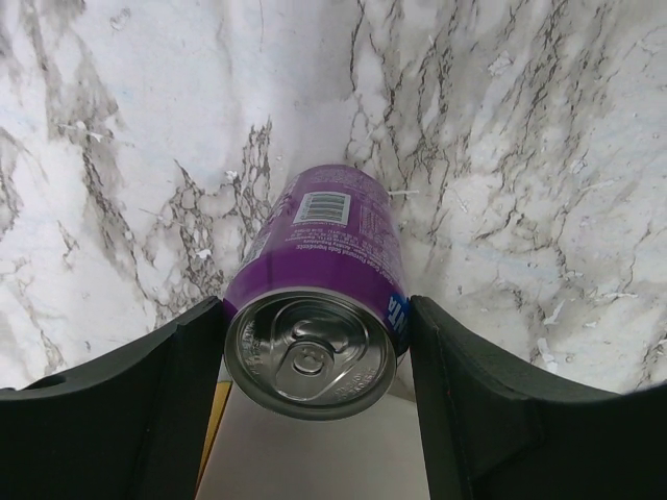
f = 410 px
(1) I want to know how far pixel (116,441) is from the camera.
A: 335 millimetres
B: 71 millimetres
C: 200 millimetres
D: 119 millimetres
Solution: B
(2) Give me the depth of pixel (511,301).
A: 1063 millimetres
B: 520 millimetres
C: 125 millimetres
D: 255 millimetres
Solution: D
(3) Which is further off, pixel (375,215) or pixel (146,119)?
A: pixel (146,119)
B: pixel (375,215)
Solution: A
(4) Please give distance of pixel (136,246) from pixel (146,119).
A: 158 millimetres
B: 313 millimetres
C: 80 millimetres
D: 619 millimetres
Solution: C
(5) Any idea how far pixel (579,353) is from pixel (511,301)?
A: 67 millimetres
B: 41 millimetres
Solution: A
(6) In this picture, how far from the camera is pixel (421,319)?
A: 65 millimetres
B: 120 millimetres
Solution: B
(7) What is the depth value of pixel (579,353)?
A: 817 millimetres
B: 271 millimetres
C: 471 millimetres
D: 156 millimetres
Solution: B
